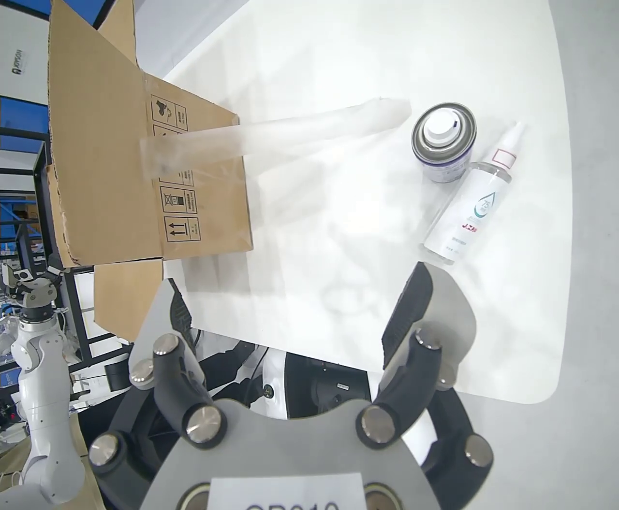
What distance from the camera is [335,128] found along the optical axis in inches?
12.31

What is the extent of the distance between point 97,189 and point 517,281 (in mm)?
399

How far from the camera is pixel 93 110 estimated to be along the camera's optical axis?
7.40 inches

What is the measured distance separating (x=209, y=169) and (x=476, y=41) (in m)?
0.352

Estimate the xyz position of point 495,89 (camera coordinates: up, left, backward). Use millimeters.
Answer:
(166, -195, -212)

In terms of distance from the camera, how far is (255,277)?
43.6 centimetres

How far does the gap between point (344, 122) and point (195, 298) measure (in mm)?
486

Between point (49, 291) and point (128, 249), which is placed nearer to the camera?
point (128, 249)

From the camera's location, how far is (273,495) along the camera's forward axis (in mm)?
46

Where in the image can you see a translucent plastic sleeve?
(275, 137)

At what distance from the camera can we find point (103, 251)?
19.5 cm

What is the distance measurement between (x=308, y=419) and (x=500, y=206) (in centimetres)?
27.5

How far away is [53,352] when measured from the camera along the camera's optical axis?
0.540 metres

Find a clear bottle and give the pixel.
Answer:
(471, 203)

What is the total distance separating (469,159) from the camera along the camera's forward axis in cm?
21.3

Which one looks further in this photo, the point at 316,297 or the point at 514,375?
the point at 316,297

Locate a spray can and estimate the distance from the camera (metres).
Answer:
(444,142), 0.163 metres

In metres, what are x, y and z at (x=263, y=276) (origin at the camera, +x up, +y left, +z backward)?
(-0.042, 0.068, -0.425)

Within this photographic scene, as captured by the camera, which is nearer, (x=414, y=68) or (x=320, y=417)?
(x=320, y=417)

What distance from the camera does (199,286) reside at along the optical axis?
1.777 ft
